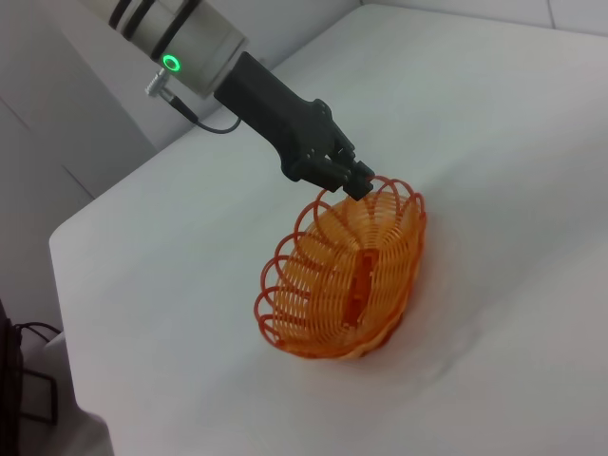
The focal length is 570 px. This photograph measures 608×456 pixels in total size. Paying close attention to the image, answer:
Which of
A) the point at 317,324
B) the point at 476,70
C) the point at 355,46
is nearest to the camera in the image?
the point at 317,324

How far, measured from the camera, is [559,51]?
0.626m

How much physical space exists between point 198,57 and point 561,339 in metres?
0.335

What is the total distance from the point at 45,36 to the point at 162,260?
22.37 inches

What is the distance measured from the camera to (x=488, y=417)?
1.297 feet

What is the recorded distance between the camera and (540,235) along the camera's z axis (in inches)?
18.70

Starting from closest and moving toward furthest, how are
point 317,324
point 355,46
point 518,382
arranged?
point 518,382 < point 317,324 < point 355,46

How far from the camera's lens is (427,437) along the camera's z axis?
1.331 feet

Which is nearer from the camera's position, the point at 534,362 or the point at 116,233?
the point at 534,362

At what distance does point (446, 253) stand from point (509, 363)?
122 mm

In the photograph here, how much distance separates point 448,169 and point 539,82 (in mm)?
140

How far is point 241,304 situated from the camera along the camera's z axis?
58.6 cm

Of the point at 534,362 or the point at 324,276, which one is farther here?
the point at 324,276

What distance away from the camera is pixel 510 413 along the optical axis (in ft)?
1.282

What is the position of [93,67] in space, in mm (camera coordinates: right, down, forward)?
(-301, -224, 806)

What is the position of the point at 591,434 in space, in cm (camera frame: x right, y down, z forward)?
(17.4, 12.8, 36.1)

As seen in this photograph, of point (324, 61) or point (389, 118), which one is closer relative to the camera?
point (389, 118)

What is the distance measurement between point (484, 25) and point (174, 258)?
486 millimetres

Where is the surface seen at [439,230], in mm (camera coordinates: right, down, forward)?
(119, 1, 529)

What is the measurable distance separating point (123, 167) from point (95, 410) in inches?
28.12

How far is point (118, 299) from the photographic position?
694 mm

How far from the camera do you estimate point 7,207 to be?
1.155 metres

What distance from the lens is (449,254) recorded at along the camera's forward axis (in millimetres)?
505
